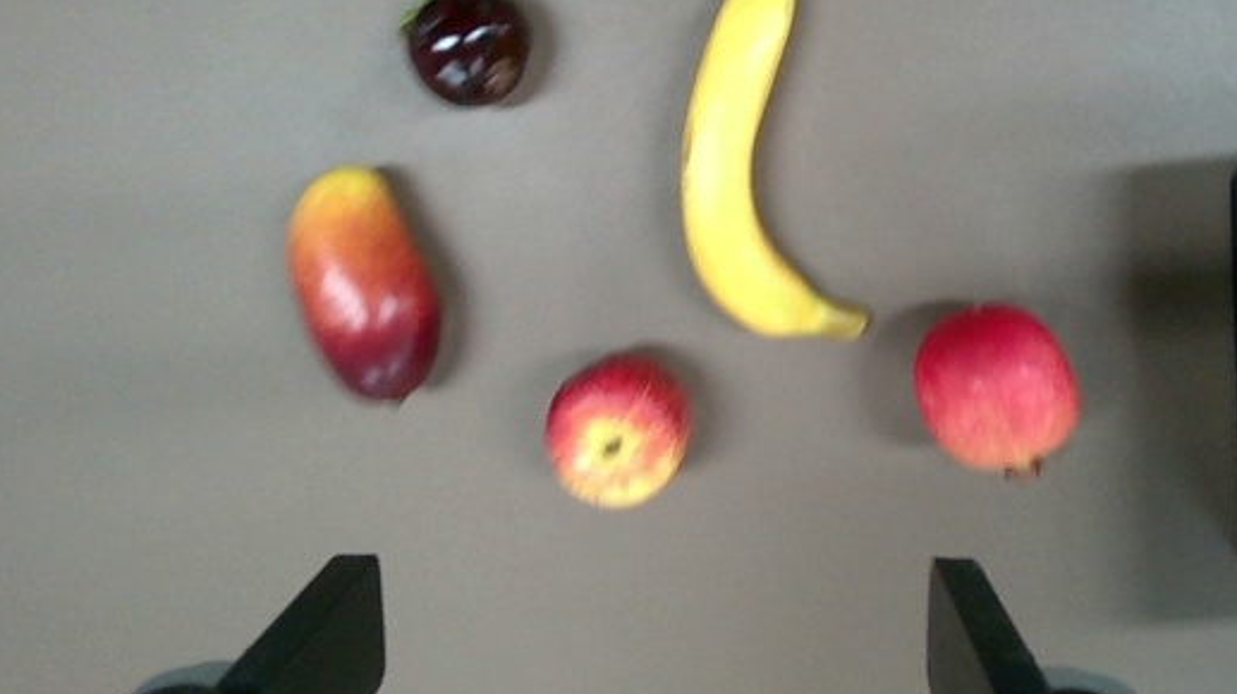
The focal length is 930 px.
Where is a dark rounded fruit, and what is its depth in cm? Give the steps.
Position in the image: (470, 32)
Endpoints: (406, 48), (528, 39)
Size in the image = sqrt((528 - 406)^2 + (48 - 39)^2) = 122 px
True size ≈ 5.8 cm
Distance = focal length * true size / size in the image = 930 * 5.8 / 122 = 44.2 cm
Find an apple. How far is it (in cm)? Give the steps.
Position in the image: (618, 419)
Endpoints: (618, 352), (618, 506)
Size in the image = 506 - 352 = 154 px
True size ≈ 7.4 cm
Distance = focal length * true size / size in the image = 930 * 7.4 / 154 = 44.7 cm
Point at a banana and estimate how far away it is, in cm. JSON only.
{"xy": [757, 288], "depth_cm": 45.9}
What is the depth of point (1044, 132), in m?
0.470
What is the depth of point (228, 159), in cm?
50.2
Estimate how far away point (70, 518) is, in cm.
54.3
